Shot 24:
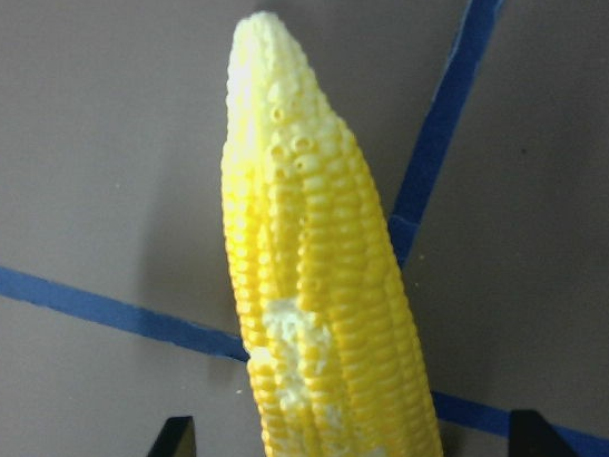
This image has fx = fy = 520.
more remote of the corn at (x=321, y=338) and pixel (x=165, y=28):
pixel (x=165, y=28)
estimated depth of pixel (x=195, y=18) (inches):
6.2
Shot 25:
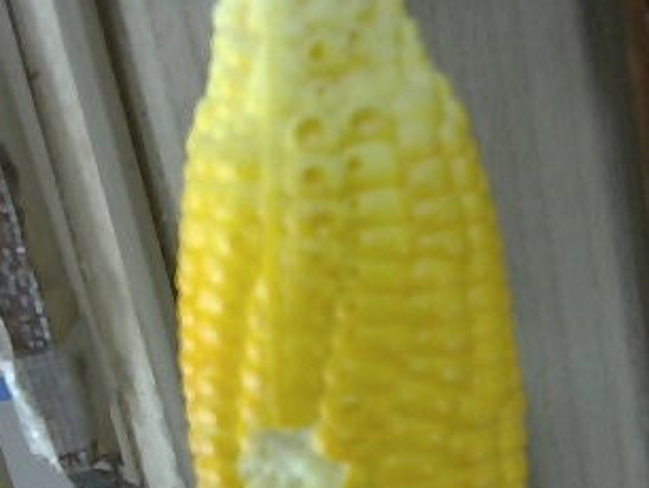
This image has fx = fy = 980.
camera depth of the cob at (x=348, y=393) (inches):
4.6
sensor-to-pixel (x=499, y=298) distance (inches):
4.9
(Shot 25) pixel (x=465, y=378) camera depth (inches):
4.7
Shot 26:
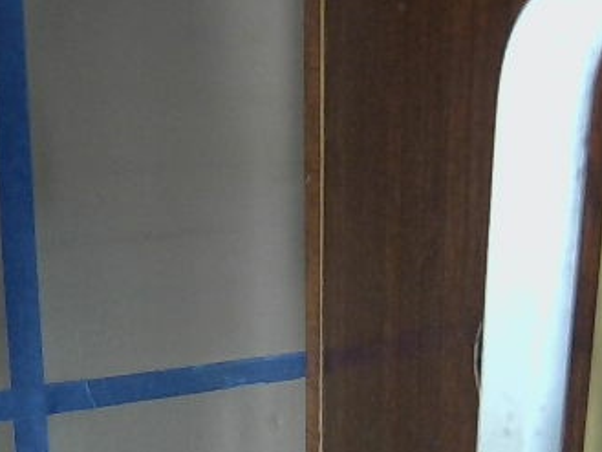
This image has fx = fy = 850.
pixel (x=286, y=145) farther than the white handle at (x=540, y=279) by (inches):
6.0
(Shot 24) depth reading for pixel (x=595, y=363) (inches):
7.1
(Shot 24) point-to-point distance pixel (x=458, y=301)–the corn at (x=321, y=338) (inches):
2.6
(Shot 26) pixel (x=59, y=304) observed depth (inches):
10.2
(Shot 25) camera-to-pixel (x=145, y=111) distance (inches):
7.3
